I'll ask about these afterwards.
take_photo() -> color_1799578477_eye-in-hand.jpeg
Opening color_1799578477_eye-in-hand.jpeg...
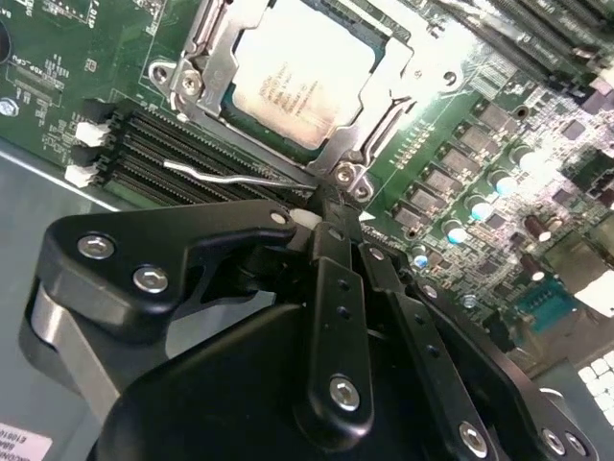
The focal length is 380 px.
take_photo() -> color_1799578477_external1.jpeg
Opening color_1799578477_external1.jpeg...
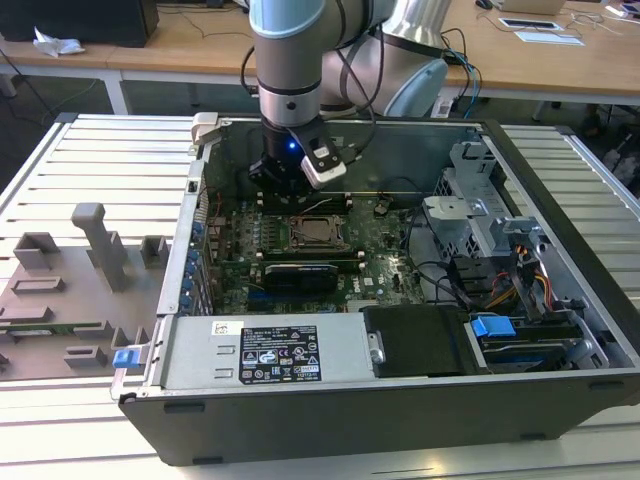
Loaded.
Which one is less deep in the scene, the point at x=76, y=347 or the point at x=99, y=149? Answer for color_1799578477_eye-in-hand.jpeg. the point at x=76, y=347
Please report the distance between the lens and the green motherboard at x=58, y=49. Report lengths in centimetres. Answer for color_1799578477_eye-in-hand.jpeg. 14.4 cm
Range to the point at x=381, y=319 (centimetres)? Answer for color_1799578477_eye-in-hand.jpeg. 9.7 cm
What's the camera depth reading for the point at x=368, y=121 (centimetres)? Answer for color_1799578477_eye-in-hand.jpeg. 14.5 cm
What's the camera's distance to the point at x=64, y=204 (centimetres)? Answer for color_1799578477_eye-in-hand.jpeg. 17.1 cm
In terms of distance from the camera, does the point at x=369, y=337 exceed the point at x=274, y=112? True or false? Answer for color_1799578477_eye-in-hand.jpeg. false
